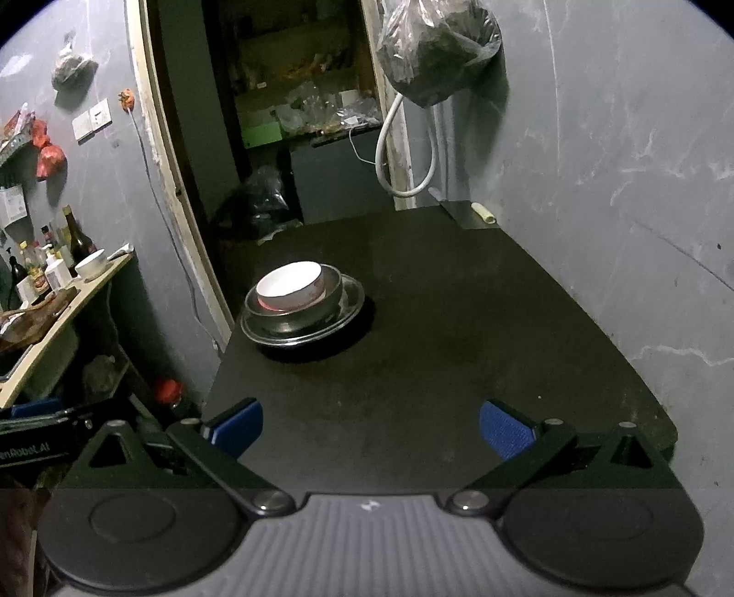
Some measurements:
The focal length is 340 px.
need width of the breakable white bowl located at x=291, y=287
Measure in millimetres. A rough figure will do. 83
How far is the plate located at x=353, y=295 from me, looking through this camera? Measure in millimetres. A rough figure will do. 437
